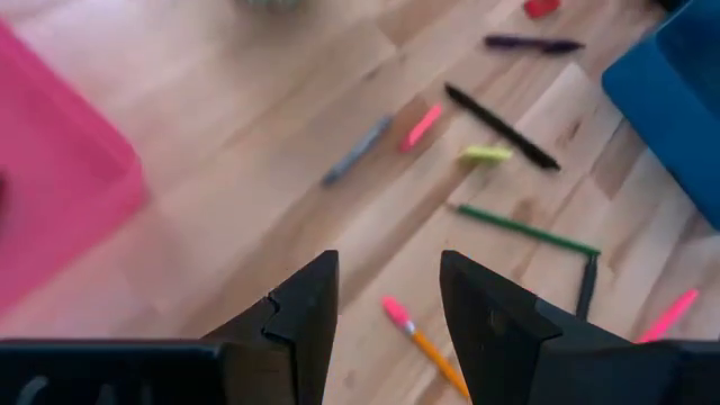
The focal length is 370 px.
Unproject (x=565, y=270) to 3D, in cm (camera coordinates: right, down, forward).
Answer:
(19.6, 6.3, 35.0)

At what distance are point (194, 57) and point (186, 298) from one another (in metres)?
0.188

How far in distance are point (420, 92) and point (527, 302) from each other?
0.303 metres

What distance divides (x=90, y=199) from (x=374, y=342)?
228 mm

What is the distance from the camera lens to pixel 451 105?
0.354m

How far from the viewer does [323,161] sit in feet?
0.997

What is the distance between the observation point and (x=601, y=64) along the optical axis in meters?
0.432

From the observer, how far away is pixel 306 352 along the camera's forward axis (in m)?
0.065

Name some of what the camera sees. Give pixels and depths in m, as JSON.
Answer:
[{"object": "green pencil", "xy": [525, 228], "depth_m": 0.345}]

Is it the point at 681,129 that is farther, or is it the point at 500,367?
the point at 681,129

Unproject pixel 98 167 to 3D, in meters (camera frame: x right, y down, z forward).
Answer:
(-0.186, -0.027, 0.254)

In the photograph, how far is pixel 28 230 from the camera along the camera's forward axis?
0.234 metres

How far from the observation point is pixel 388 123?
0.330 m

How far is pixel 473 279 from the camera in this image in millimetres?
84

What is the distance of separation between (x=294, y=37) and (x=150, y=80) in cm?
12.3

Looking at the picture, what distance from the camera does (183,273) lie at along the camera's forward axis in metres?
0.255

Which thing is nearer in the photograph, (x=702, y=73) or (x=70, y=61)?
(x=70, y=61)

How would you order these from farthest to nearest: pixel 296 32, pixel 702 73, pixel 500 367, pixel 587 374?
pixel 702 73 → pixel 296 32 → pixel 500 367 → pixel 587 374
